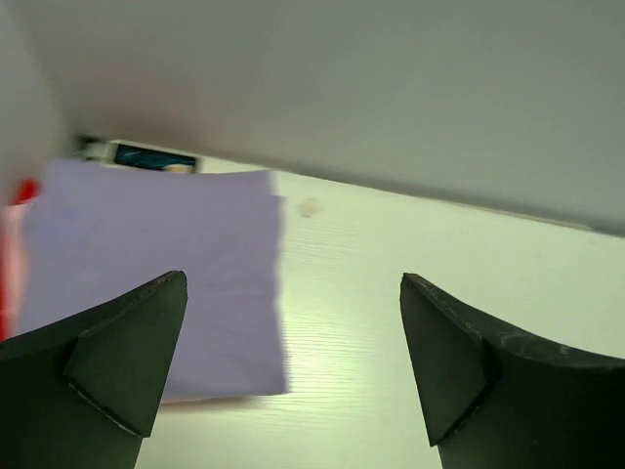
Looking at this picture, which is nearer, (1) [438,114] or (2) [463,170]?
(1) [438,114]

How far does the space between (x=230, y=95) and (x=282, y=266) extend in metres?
0.21

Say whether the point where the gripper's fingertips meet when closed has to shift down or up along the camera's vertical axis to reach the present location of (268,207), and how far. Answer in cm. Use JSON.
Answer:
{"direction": "up", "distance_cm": 4.9}

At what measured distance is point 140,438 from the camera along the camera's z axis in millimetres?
111

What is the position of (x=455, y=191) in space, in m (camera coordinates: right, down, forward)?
(0.231, -0.072, 0.587)

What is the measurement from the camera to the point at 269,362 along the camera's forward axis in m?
0.35

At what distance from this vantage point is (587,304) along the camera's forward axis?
593mm

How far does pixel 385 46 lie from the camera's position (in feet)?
1.18

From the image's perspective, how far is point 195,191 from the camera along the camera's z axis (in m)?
0.40

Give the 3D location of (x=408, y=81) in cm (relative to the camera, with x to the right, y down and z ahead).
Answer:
(10.8, -16.3, 39.7)

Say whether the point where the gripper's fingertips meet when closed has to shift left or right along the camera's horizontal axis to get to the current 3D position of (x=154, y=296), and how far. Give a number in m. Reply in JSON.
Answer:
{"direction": "left", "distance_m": 0.042}

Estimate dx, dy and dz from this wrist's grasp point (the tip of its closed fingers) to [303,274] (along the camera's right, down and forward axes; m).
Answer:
(0.003, 0.029, 0.341)

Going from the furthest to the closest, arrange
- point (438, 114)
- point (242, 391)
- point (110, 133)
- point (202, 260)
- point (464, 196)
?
point (464, 196) → point (110, 133) → point (438, 114) → point (202, 260) → point (242, 391)

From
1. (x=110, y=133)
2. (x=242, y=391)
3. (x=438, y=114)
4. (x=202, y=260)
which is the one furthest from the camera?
(x=110, y=133)

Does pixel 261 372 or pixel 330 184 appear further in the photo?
pixel 330 184

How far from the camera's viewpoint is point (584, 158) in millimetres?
498

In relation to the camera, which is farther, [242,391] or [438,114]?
[438,114]

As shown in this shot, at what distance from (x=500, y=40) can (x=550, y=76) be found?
78mm

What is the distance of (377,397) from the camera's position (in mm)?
452

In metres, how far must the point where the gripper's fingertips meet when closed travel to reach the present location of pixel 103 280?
0.27

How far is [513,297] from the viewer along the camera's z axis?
0.56 m

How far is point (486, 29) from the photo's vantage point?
0.34 meters

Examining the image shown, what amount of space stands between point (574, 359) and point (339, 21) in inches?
13.67

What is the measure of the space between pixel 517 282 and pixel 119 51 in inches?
23.57

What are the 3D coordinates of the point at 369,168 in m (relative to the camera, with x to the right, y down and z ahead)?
(0.092, -0.099, 0.546)

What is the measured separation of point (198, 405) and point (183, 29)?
37.2cm

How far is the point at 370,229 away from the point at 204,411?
1.025 feet
